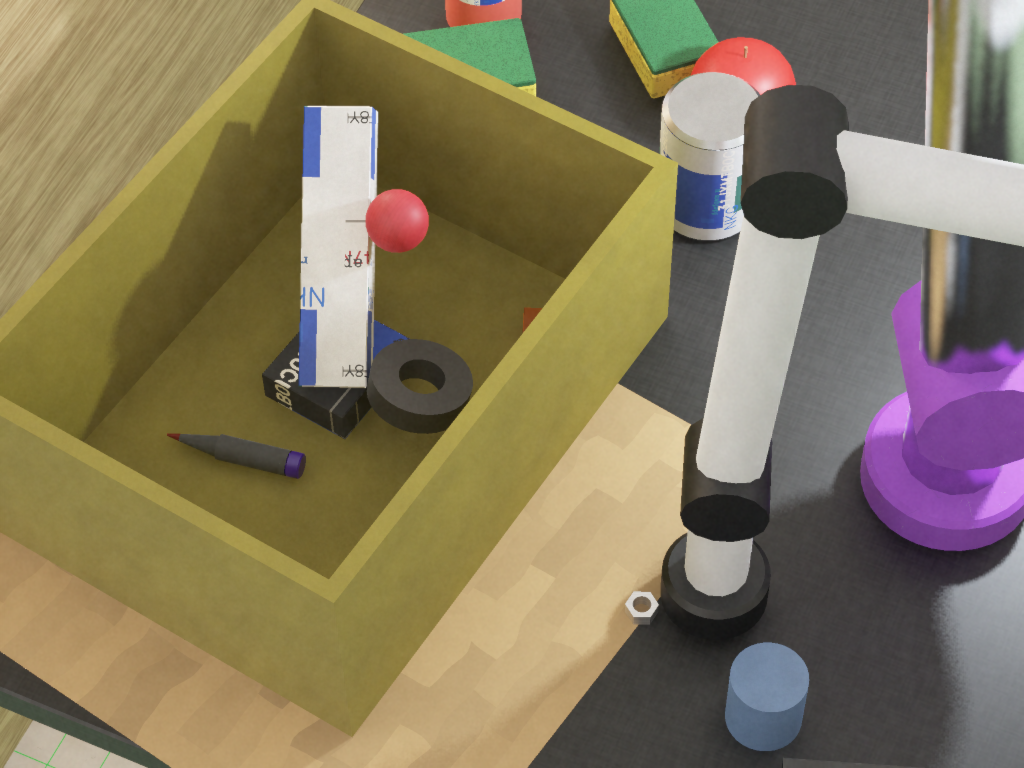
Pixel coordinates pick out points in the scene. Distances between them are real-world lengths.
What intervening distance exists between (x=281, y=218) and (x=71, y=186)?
0.510 meters

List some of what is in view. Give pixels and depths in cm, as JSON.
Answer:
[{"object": "ball", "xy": [396, 221], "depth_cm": 163.4}, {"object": "can", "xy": [707, 152], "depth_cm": 172.5}]

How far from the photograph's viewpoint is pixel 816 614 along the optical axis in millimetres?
1625

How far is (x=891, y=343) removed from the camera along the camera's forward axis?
1.754m

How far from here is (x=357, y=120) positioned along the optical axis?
65.52 inches

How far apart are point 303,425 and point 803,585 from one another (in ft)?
1.197

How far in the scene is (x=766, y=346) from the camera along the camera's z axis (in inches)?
53.88

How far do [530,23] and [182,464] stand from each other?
48.5 centimetres

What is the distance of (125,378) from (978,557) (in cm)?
60.2

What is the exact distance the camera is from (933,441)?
5.105 ft

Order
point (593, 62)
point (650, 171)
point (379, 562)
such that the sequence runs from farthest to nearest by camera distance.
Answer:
point (593, 62) → point (650, 171) → point (379, 562)

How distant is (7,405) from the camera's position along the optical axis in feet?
4.995

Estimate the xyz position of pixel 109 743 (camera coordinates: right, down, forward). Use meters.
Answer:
(-0.261, 0.233, 1.591)

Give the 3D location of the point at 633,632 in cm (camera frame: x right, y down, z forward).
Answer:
(8.0, 16.4, 161.9)

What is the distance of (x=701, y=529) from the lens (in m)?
1.513

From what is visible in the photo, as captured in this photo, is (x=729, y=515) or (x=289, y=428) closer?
(x=729, y=515)

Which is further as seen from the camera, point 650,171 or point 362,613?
point 650,171

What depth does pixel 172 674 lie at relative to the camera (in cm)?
160.4
